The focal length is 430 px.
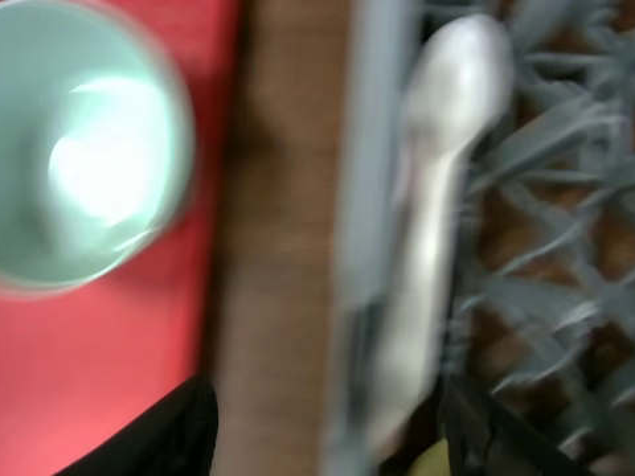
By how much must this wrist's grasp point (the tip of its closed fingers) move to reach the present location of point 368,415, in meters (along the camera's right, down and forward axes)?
(0.022, 0.049, 0.106)

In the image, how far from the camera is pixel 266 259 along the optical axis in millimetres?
215

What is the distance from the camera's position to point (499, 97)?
18.8 cm

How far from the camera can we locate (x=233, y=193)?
0.712 ft

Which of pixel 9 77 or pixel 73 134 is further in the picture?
pixel 73 134

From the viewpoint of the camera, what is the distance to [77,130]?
219mm

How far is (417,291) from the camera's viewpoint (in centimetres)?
19.2

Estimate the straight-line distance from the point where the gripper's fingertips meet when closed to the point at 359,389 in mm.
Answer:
114

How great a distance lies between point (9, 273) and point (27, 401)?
7.6 cm

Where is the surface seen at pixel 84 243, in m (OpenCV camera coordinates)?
(-0.118, 0.003, 0.218)

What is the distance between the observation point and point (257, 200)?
216 mm

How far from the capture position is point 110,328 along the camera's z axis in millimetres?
219

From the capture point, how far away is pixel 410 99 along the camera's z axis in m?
0.195

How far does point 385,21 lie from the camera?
0.194m

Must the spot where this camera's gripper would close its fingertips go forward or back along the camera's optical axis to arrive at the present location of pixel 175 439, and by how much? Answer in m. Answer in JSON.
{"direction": "back", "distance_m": 0.022}

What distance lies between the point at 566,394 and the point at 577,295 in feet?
0.158

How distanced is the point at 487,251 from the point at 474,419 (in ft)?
0.455

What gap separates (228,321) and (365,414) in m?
0.080

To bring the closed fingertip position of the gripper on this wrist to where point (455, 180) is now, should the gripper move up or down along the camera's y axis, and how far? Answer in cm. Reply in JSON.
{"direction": "up", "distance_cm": 6.0}

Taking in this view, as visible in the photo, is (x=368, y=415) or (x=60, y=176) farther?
(x=60, y=176)

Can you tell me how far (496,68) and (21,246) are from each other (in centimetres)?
23.6

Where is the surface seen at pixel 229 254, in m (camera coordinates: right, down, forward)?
(-0.044, 0.008, 0.217)

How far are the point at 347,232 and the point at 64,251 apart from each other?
5.61 inches

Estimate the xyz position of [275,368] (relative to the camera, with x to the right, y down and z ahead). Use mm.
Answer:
(-21, 65, 214)

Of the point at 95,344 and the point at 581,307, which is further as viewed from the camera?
the point at 95,344
